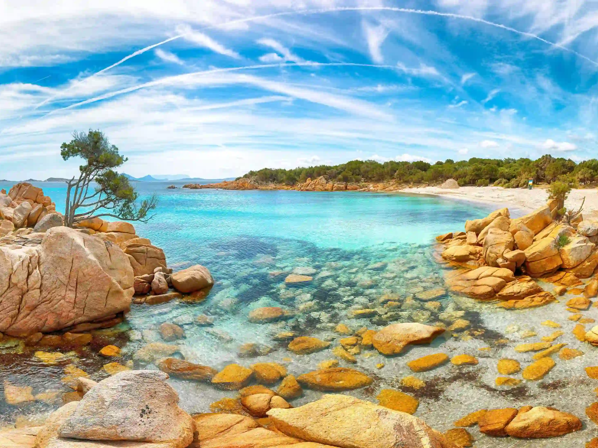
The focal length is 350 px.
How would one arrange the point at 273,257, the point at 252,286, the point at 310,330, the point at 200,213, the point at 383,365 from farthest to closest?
the point at 200,213 → the point at 273,257 → the point at 252,286 → the point at 310,330 → the point at 383,365

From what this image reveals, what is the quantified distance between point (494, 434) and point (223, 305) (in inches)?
455

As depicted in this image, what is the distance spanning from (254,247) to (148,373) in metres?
22.7

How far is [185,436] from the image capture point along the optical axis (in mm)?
5862

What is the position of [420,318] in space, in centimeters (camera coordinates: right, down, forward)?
(494, 384, 1408)

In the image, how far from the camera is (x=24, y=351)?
11070 millimetres

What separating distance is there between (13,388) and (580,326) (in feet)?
57.9

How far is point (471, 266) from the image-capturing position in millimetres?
20767

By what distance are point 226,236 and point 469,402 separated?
93.2 ft

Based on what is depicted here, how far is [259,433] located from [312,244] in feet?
79.0

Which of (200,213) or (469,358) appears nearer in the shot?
(469,358)

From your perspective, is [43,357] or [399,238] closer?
[43,357]

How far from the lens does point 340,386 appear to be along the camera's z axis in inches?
379

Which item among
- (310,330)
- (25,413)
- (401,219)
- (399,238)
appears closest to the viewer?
(25,413)

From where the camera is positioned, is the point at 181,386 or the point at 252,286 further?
the point at 252,286

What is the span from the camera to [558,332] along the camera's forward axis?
12.0 metres

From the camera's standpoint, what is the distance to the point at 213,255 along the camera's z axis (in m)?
25.7

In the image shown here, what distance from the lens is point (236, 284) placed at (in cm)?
1896

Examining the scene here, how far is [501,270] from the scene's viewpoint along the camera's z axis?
1715 centimetres

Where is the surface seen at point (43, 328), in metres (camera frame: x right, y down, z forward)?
(-9.05, 3.70, 12.16)

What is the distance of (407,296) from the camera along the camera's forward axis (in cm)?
1660

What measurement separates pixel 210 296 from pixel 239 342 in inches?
205

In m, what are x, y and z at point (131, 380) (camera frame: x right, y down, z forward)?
(-2.95, 2.75, 6.03)
